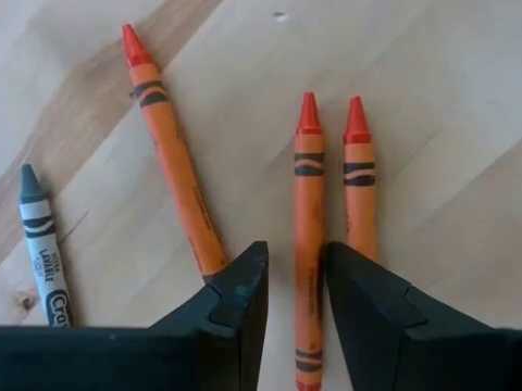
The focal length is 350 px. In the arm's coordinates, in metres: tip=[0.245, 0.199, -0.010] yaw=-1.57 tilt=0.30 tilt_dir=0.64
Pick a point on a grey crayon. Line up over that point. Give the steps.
Grey crayon: pixel (35, 210)
Going straight down, the gripper lands at: (303, 259)
Offset right in the image ≈ -0.088 m
Offset up in the image ≈ 0.015 m
Image right, in the arm's axes = (cos(yaw), sin(yaw)) = (cos(-1.57), sin(-1.57)) = (0.001, -1.000)
Image up, in the arm's axes = (-sin(yaw), cos(yaw)) = (1.000, 0.001)
Move = offset right * image right + offset up * image up = -0.088 * (0.001, -1.000) + 0.015 * (1.000, 0.001) = (0.015, 0.088) m
Goal = tip + move = (0.245, 0.199) + (0.015, 0.088) = (0.260, 0.287) m
Length of the move = sqrt(0.015^2 + 0.088^2) = 0.089 m
Lined up already (within 0.02 m)? 0.089 >= 0.02, so no
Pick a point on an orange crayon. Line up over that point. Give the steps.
Orange crayon: pixel (359, 151)
Going straight down, the gripper lands at: (303, 259)
Offset right in the image ≈ 0.015 m
Offset up in the image ≈ 0.033 m
Image right, in the arm's axes = (cos(yaw), sin(yaw)) = (cos(-1.57), sin(-1.57)) = (0.001, -1.000)
Image up, in the arm's axes = (-sin(yaw), cos(yaw)) = (1.000, 0.001)
Move = offset right * image right + offset up * image up = 0.015 * (0.001, -1.000) + 0.033 * (1.000, 0.001) = (0.033, -0.015) m
Goal = tip + move = (0.245, 0.199) + (0.033, -0.015) = (0.278, 0.184) m
Length of the move = sqrt(0.033^2 + (-0.015)^2) = 0.036 m
Lined up already (within 0.02 m)? 0.036 >= 0.02, so no
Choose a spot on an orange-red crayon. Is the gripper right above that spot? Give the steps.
Orange-red crayon: pixel (149, 91)
Going straight down, the gripper lands at: (303, 259)
Offset right in the image ≈ -0.045 m
Offset up in the image ≈ 0.051 m
Image right, in the arm's axes = (cos(yaw), sin(yaw)) = (cos(-1.57), sin(-1.57)) = (0.001, -1.000)
Image up, in the arm's axes = (-sin(yaw), cos(yaw)) = (1.000, 0.001)
Move = offset right * image right + offset up * image up = -0.045 * (0.001, -1.000) + 0.051 * (1.000, 0.001) = (0.051, 0.045) m
Goal = tip + move = (0.245, 0.199) + (0.051, 0.045) = (0.296, 0.244) m
Length of the move = sqrt(0.051^2 + 0.045^2) = 0.068 m
Lined up (within 0.02 m)? 0.068 >= 0.02, so no
